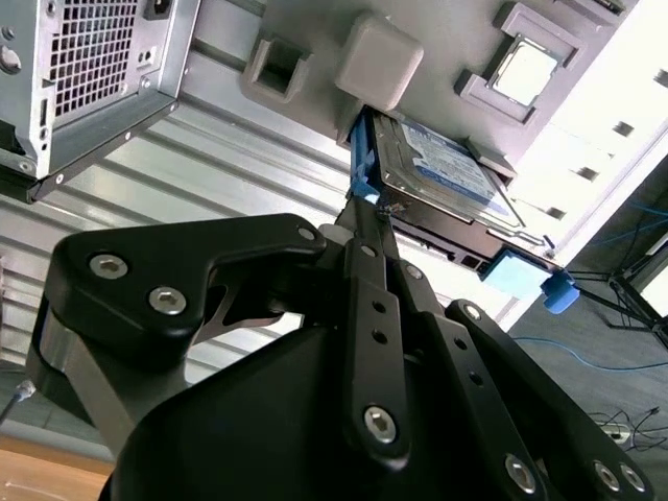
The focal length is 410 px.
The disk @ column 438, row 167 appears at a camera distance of 0.228 m.
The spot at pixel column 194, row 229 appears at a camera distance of 0.094 m.
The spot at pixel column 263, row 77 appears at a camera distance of 0.268 m.
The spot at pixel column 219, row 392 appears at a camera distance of 0.065 m.
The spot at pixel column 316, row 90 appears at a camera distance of 0.299 m.
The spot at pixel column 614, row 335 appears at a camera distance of 1.458 m.
